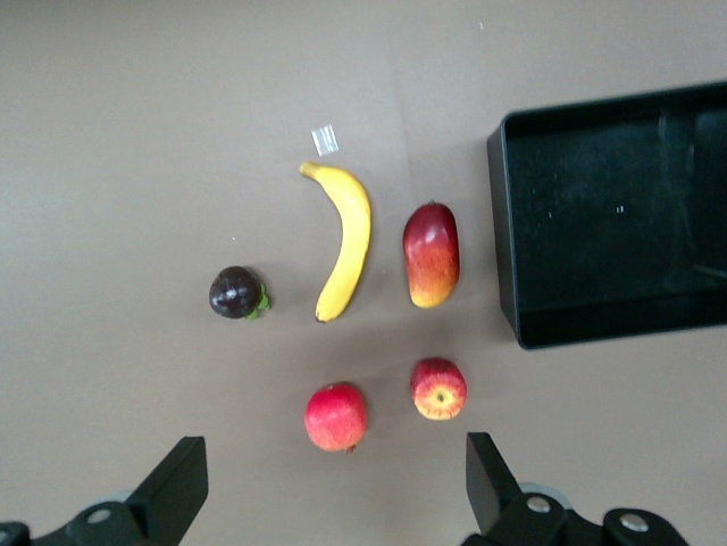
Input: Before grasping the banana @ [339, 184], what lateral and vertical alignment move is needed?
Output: Left: 0.9 inches and up: 5.4 inches
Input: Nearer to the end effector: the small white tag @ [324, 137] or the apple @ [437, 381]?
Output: The apple
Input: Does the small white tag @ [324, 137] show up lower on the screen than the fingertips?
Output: No
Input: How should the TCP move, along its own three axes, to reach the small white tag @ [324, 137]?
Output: Left: 1.6 inches, up: 7.7 inches and forward: 14.6 inches
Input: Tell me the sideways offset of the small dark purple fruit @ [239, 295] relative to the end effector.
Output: Left: 5.4 inches
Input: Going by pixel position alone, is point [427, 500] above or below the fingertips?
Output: Below
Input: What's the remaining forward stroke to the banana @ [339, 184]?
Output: 13.8 inches
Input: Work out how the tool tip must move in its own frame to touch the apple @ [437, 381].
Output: Right: 3.6 inches, down: 3.4 inches and forward: 13.3 inches
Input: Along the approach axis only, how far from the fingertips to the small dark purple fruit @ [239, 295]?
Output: 13.6 inches
